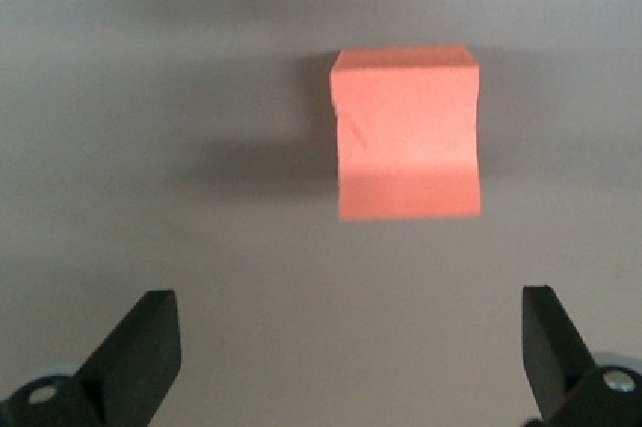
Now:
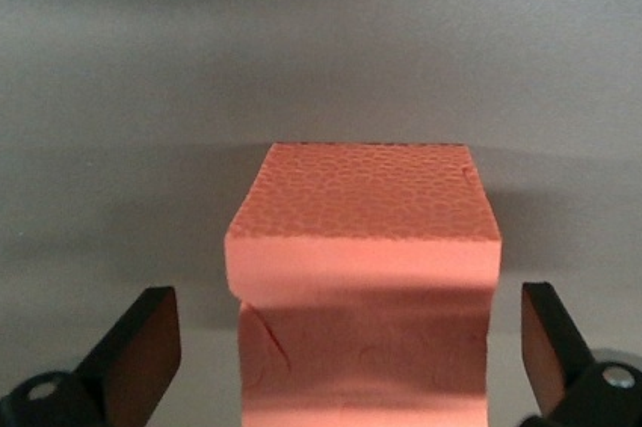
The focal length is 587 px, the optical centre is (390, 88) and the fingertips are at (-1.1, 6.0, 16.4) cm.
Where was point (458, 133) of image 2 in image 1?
[458, 37]
